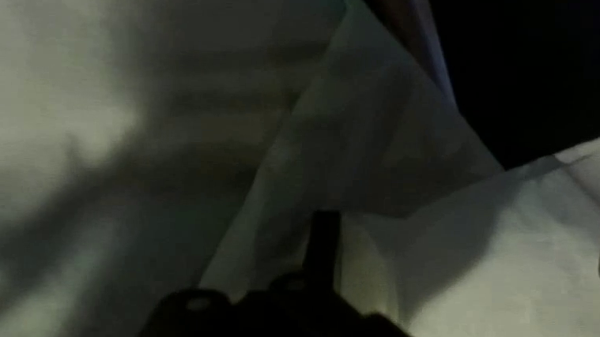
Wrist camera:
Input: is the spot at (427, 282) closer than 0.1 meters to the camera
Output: no
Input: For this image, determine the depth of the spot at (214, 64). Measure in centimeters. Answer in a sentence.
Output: The camera is separated from the spot at (214, 64) by 14.0 centimeters.
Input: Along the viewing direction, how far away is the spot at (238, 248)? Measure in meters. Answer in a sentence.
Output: From the viewpoint of this photo, the spot at (238, 248) is 0.148 meters away.
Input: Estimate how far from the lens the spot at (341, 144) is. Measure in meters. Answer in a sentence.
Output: The spot at (341, 144) is at a depth of 0.155 meters.
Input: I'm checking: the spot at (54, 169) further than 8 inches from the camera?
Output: no
